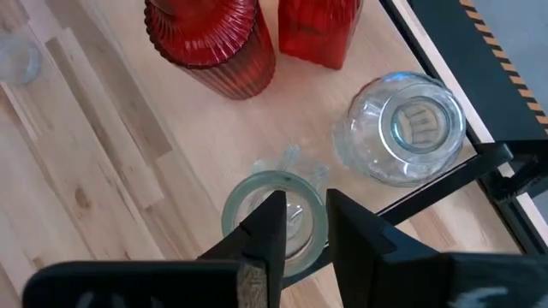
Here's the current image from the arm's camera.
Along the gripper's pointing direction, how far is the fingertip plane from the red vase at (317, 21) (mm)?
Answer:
79
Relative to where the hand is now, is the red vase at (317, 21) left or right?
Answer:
right
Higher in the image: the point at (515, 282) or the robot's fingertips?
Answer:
the robot's fingertips
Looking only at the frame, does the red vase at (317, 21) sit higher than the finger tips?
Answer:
yes
